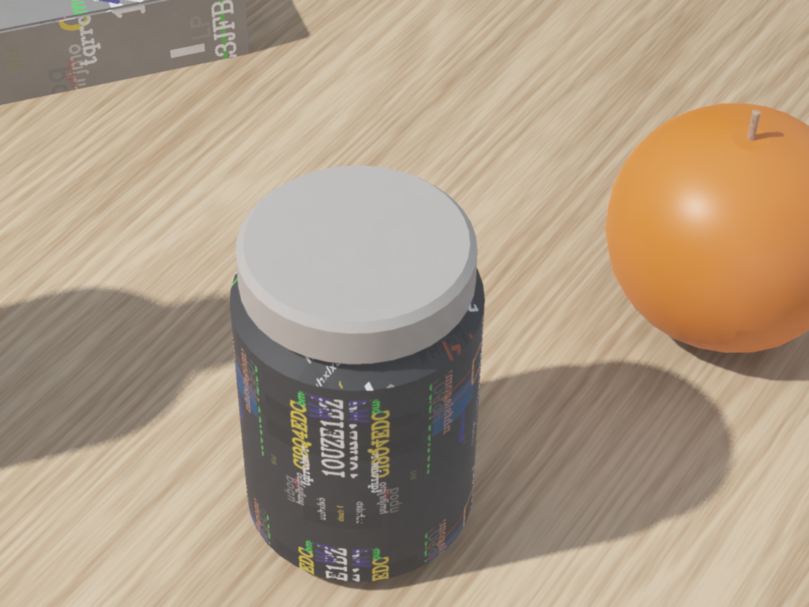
What distance is the spot at pixel (643, 218) from the camera at? Answer in a sentence.
The estimated depth of the spot at pixel (643, 218) from the camera is 51.8 centimetres.
Depth to the spot at pixel (569, 111), please. Answer in a sentence.
The range from the camera to the spot at pixel (569, 111) is 64.1 centimetres.
Work out how far the jar at (358, 370) is from the camera's viewpoint. Answer in a sentence.
The distance between the lens and the jar at (358, 370) is 42.5 centimetres.
What distance separates the spot at pixel (678, 28) from the camera? Answer in a sentence.
The distance from the camera to the spot at pixel (678, 28) is 67.8 centimetres.
Find the distance between the spot at pixel (422, 114) and the camera. Answer in a sentence.
From where the picture was taken, the spot at pixel (422, 114) is about 63.9 centimetres away.
For the log: distance between the spot at pixel (569, 111) and the jar at (358, 370)? Reply in plain English.
Straight-line distance, the spot at pixel (569, 111) to the jar at (358, 370): 24.5 centimetres.
Work out how far the spot at pixel (422, 114) is from the spot at pixel (643, 218). Answer in a sentence.
A string stretched from the spot at pixel (422, 114) to the spot at pixel (643, 218) would measure 14.5 centimetres.
Range to the spot at pixel (696, 111)? Tell me briefly.
The spot at pixel (696, 111) sits 53.5 centimetres from the camera.
